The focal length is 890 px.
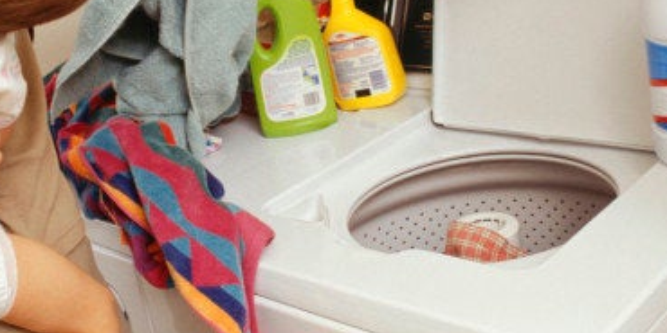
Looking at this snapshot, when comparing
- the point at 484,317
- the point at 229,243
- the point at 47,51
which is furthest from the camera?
the point at 47,51

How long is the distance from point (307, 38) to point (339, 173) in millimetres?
355

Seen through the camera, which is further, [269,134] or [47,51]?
[47,51]

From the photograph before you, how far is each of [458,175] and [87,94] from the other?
0.81m

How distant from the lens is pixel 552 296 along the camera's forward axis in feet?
3.94

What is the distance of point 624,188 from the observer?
156 centimetres

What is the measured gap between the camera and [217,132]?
6.89ft

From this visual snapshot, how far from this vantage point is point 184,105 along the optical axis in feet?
6.01

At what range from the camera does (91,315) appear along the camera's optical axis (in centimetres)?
146

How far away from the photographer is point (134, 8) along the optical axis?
67.2 inches

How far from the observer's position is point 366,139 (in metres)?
1.89

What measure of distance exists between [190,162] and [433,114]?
0.62m

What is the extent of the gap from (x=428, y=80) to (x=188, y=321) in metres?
0.83

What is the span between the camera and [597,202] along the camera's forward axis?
179 cm

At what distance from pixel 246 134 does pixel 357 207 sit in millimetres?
422

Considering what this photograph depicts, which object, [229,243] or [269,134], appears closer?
[229,243]

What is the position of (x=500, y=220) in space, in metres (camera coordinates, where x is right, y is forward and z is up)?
(0.34, 1.84, -0.11)

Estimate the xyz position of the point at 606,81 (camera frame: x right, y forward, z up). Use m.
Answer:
(0.51, 1.69, 0.16)

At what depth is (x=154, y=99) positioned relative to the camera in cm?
181

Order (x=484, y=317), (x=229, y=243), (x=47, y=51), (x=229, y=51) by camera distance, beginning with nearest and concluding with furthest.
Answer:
1. (x=484, y=317)
2. (x=229, y=243)
3. (x=229, y=51)
4. (x=47, y=51)

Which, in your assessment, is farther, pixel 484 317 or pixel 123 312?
pixel 123 312

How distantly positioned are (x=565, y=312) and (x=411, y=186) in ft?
2.51

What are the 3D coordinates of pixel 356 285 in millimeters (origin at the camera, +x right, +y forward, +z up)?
(32, 1319, -174)
